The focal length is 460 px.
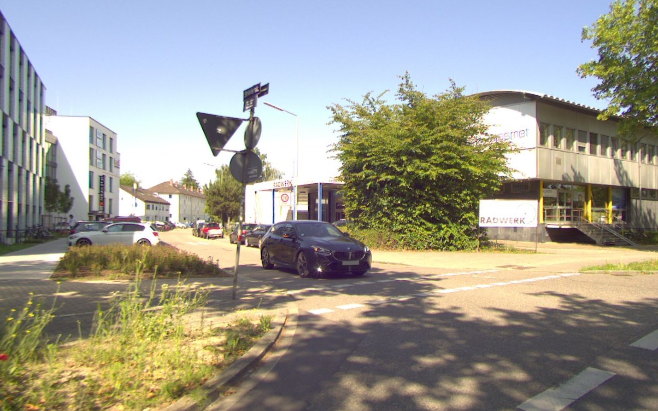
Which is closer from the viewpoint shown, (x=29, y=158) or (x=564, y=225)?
(x=564, y=225)

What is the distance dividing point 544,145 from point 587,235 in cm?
800

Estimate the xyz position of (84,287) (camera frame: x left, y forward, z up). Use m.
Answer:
(4.71, 8.60, -1.52)

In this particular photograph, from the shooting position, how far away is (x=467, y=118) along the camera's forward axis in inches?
983

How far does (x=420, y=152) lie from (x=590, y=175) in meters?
15.6

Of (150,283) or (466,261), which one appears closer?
(150,283)

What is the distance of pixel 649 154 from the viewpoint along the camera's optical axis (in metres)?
37.0

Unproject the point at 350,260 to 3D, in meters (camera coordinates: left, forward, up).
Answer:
(-0.52, 11.09, -1.29)

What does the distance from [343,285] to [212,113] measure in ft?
13.9

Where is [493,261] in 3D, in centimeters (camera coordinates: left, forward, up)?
(-584, 1649, -193)

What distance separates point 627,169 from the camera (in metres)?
34.7

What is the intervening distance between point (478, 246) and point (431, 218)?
2.79m

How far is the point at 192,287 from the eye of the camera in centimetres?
898

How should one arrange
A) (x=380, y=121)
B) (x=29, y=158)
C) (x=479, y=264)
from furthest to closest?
(x=29, y=158) > (x=380, y=121) > (x=479, y=264)

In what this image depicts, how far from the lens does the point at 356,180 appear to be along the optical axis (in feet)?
78.1

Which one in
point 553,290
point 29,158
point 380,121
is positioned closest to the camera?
point 553,290

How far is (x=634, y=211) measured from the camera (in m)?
36.4

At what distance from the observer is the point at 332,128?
927 inches

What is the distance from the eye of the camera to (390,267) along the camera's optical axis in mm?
14561

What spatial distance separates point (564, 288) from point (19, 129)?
5078 centimetres

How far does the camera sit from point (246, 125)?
8.50 metres

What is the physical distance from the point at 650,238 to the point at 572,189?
535cm

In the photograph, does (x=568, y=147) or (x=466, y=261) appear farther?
(x=568, y=147)
